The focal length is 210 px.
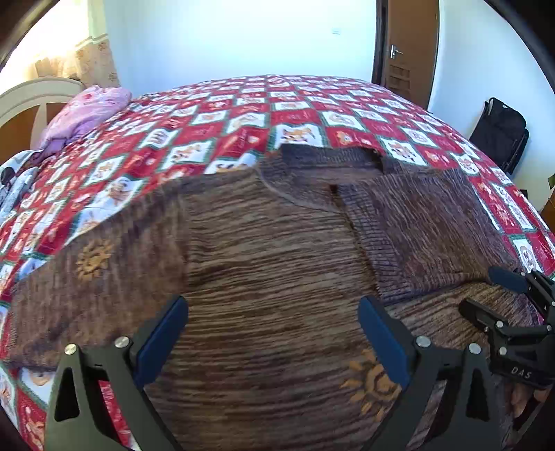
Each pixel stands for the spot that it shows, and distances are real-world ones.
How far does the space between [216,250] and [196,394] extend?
0.356ft

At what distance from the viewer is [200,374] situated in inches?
4.10

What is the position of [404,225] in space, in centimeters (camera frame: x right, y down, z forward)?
(12.3, -1.0, 16.9)

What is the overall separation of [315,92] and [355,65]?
68.47 inches

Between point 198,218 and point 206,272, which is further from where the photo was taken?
point 198,218

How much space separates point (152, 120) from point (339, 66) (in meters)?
2.007

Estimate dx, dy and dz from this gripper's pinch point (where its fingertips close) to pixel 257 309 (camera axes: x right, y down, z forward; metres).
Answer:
(-0.009, 0.013, 0.002)

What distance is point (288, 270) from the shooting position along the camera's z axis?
0.493 ft

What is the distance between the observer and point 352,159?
0.251 m

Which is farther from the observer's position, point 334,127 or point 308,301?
point 334,127

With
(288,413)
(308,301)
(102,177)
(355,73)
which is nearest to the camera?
(288,413)

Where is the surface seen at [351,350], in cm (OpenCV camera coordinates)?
(4.9, 7.0, 11.0)

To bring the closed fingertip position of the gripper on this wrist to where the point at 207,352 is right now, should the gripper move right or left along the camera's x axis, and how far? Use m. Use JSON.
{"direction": "left", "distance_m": 0.039}

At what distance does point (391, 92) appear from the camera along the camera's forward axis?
677mm

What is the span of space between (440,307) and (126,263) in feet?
0.894

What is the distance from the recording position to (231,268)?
15.3 cm

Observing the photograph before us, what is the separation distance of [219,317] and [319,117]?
0.383 m

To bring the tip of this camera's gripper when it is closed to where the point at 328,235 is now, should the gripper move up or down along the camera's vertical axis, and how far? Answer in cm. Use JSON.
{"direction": "up", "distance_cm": 3.5}

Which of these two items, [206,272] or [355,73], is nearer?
[206,272]

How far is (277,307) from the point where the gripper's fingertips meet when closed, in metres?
0.012

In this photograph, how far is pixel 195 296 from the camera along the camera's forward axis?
14.0 centimetres

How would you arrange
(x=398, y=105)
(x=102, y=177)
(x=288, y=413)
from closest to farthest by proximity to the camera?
(x=288, y=413), (x=102, y=177), (x=398, y=105)

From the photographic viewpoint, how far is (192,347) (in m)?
0.116

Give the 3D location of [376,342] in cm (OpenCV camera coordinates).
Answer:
(4.8, 4.8, 8.0)

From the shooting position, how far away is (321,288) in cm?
14.0

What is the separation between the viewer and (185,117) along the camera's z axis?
0.445m

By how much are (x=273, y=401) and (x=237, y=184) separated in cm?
19.4
